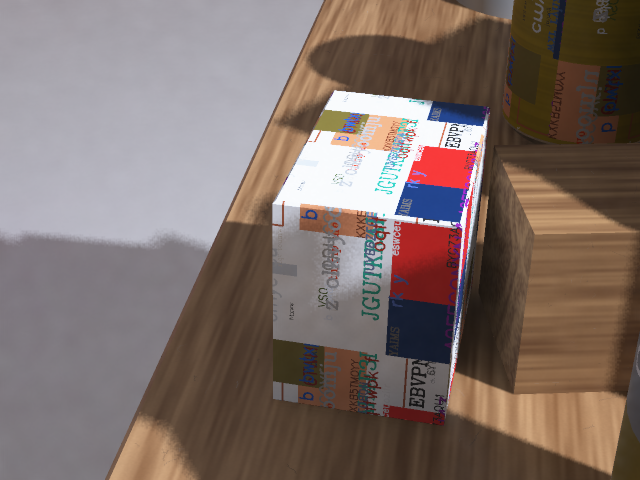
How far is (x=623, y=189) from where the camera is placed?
33.8cm

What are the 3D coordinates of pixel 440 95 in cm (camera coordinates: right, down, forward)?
(5.6, -6.7, 53.3)

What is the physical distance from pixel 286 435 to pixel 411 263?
0.208 feet

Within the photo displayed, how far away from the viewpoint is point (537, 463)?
31.7cm

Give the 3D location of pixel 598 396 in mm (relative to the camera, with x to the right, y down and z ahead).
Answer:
(83, 47, 342)

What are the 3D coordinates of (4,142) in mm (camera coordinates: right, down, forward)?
(-641, -198, 2327)

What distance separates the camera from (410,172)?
31.9 centimetres

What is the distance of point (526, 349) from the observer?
13.16 inches

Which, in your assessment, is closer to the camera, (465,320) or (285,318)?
(285,318)

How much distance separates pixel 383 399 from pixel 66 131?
213.6cm

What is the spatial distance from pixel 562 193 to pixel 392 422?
0.083 metres

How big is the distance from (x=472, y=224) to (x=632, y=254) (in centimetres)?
4.8

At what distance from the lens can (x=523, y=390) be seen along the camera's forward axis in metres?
0.342

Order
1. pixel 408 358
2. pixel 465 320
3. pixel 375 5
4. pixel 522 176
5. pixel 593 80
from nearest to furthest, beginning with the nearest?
1. pixel 408 358
2. pixel 522 176
3. pixel 465 320
4. pixel 593 80
5. pixel 375 5

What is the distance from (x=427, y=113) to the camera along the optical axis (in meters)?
0.353

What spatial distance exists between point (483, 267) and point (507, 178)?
46mm

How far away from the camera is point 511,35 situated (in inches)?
19.14

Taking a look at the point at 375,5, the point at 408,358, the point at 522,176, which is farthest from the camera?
the point at 375,5

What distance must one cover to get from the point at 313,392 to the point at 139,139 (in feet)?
6.777

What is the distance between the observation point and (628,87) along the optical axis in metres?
0.465

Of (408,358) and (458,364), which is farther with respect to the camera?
(458,364)

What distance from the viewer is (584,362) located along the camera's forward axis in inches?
13.32

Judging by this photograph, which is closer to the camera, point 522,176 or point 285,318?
point 285,318
